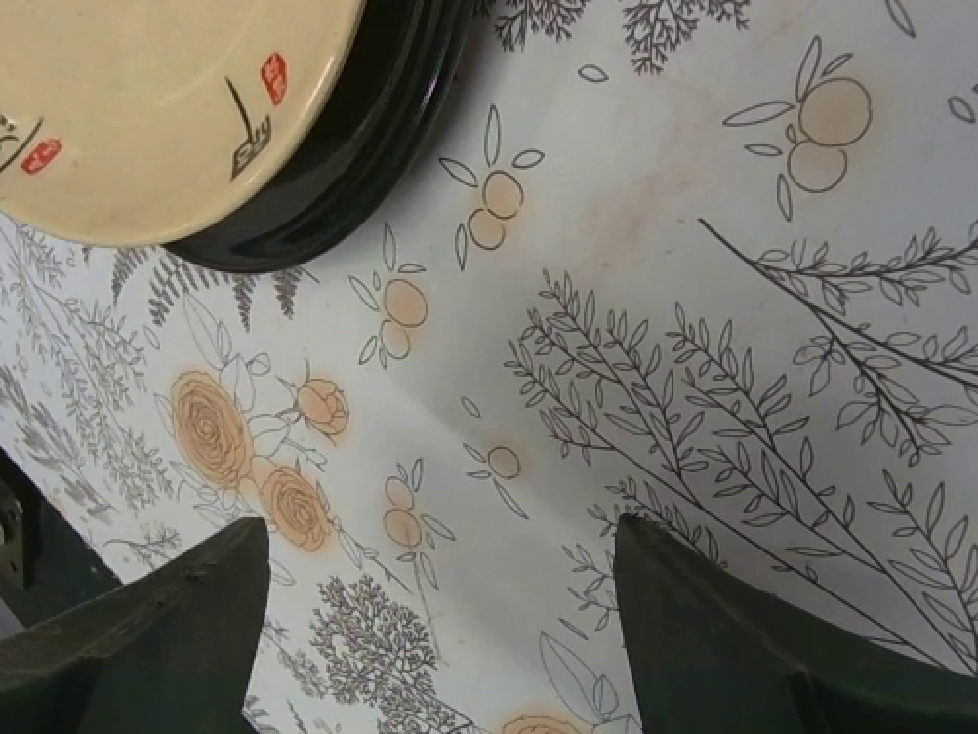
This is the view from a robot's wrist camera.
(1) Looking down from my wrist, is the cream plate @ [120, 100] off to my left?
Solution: Yes.
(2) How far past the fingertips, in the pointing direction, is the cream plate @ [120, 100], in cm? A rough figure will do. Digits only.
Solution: 8
